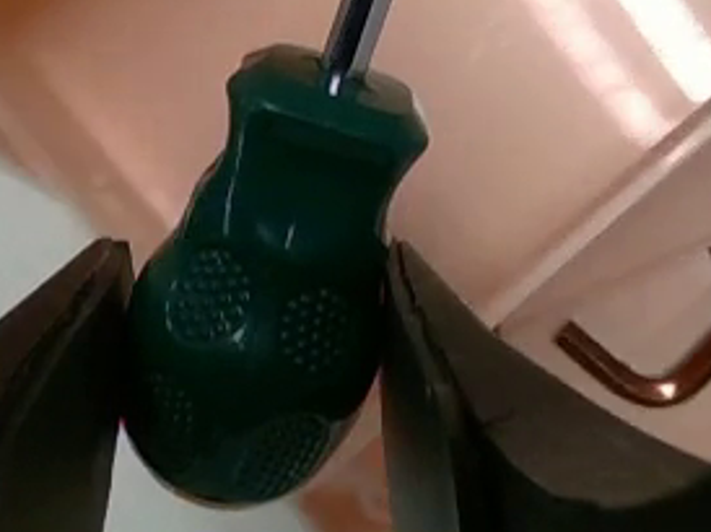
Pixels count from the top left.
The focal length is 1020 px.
| the spot at pixel (686,24) observed depth | 22.7 centimeters |
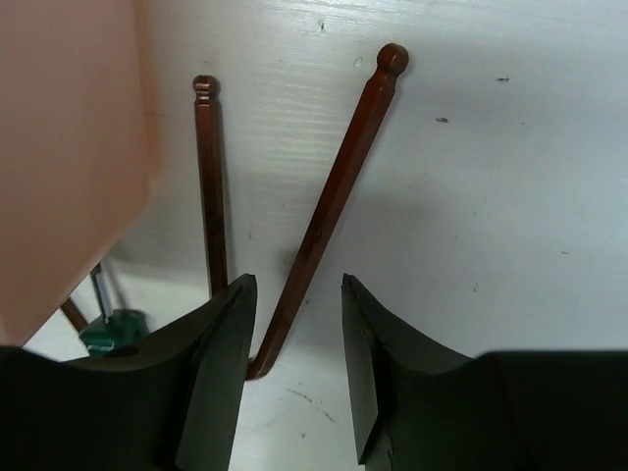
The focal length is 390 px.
| the spot at pixel (110,164) observed depth | 12.5 centimeters |
